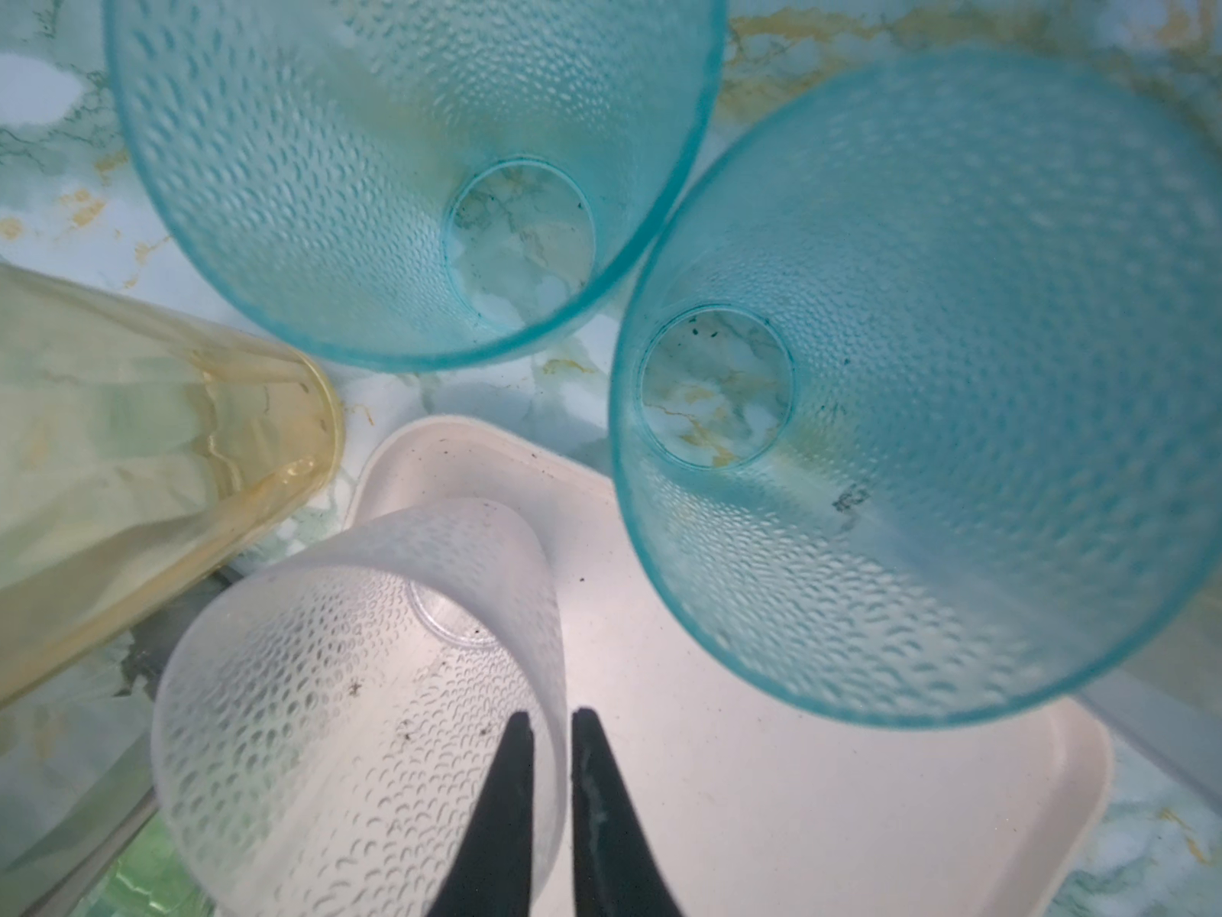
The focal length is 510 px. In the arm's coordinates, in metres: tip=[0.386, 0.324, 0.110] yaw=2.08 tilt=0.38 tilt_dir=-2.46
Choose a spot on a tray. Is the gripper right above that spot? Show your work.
Tray: pixel (800, 813)
Spot straight below the gripper: (560, 570)
Gap right in the image ≈ 0.087 m
Gap up in the image ≈ -0.086 m
Image right, in the arm's axes = (cos(yaw), sin(yaw)) = (cos(2.08), sin(2.08)) = (-0.487, 0.873)
Image up, in the arm's axes = (-sin(yaw), cos(yaw)) = (-0.873, -0.487)
Move = gap right × image right + gap up × image up = 0.087 × (-0.487, 0.873) + (-0.086) × (-0.873, -0.487) = (0.033, 0.118) m
Goal = tip + move = (0.386, 0.324) + (0.033, 0.118) = (0.419, 0.442) m
Distance to move = √(0.033² + 0.118²) = 0.123 m
Lined up (within 0.02 m)? 0.123 ≥ 0.02, so no
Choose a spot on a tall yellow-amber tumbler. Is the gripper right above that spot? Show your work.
Tall yellow-amber tumbler: pixel (42, 444)
Spot straight below the gripper: (560, 570)
Gap right in the image ≈ -0.071 m
Gap up in the image ≈ 0.052 m
Image right, in the arm's axes = (cos(yaw), sin(yaw)) = (cos(2.08), sin(2.08)) = (-0.487, 0.873)
Image up, in the arm's axes = (-sin(yaw), cos(yaw)) = (-0.873, -0.487)
Move = gap right × image right + gap up × image up = -0.071 × (-0.487, 0.873) + 0.052 × (-0.873, -0.487) = (-0.011, -0.087) m
Goal = tip + move = (0.386, 0.324) + (-0.011, -0.087) = (0.375, 0.237) m
Distance to move = √((-0.011)² + (-0.087)²) = 0.088 m
Lined up (within 0.02 m)? 0.088 ≥ 0.02, so no
